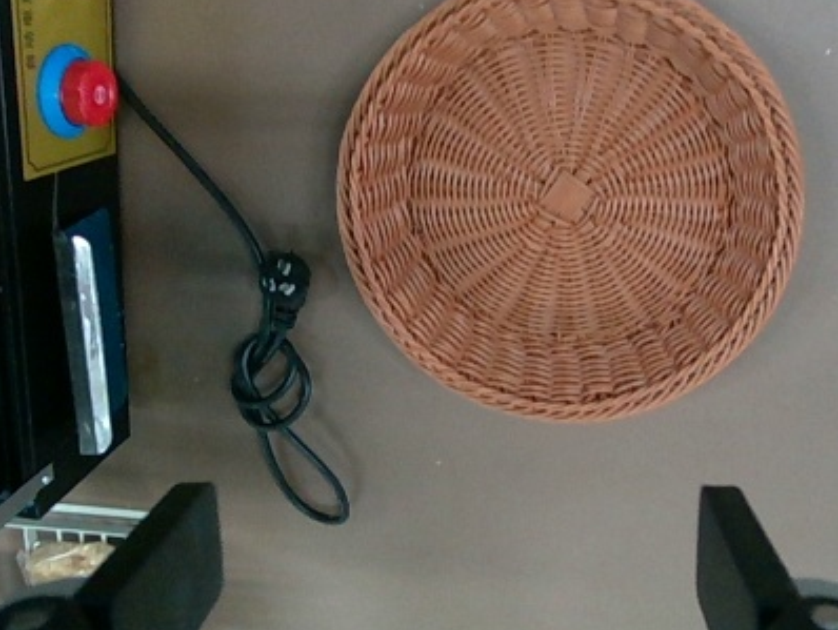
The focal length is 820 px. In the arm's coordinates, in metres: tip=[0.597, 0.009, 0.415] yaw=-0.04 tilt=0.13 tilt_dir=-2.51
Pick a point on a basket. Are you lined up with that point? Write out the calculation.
Basket: pixel (571, 192)
Where the gripper would land: (565, 170)
Error right in the image ≈ 0.005 m
Error up in the image ≈ -0.015 m
Image right, in the arm's axes = (cos(yaw), sin(yaw)) = (cos(-0.04), sin(-0.04)) = (0.999, -0.040)
Image up, in the arm's axes = (-sin(yaw), cos(yaw)) = (0.040, 0.999)
Move = error right × image right + error up × image up = 0.005 × (0.999, -0.040) + (-0.015) × (0.040, 0.999) = (0.004, -0.015) m
Goal = tip + move = (0.597, 0.009) + (0.004, -0.015) = (0.601, -0.006) m
Length of the move = √(0.004² + (-0.015)²) = 0.016 m
Lined up (within 0.02 m)? 0.016 < 0.02, so yes
